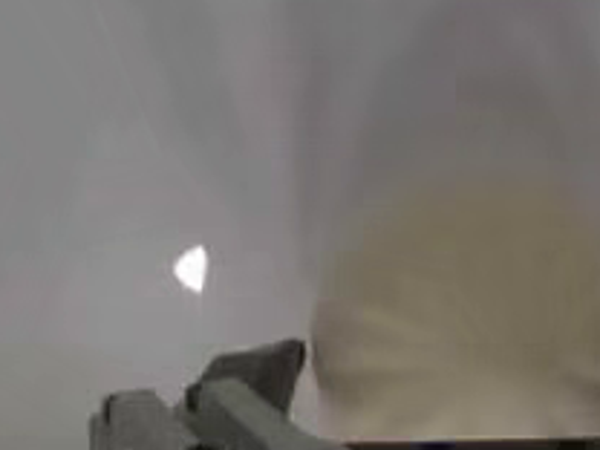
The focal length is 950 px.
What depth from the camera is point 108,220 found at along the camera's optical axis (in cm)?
24.3

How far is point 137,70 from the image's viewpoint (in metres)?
0.23

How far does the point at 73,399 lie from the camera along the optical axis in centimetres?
24.8

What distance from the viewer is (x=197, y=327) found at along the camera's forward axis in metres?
0.25

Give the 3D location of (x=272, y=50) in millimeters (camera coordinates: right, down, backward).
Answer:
(-6, -43, -237)

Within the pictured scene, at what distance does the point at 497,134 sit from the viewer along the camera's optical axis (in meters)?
0.24

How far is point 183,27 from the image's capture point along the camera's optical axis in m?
0.23

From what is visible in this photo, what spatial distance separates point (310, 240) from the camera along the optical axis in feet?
0.80

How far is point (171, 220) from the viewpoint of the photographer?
0.800ft

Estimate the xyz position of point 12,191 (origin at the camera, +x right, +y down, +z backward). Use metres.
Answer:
(-0.066, -0.008, -0.239)

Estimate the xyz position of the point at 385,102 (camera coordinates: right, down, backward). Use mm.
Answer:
(22, -31, -241)

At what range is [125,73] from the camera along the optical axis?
0.770 feet
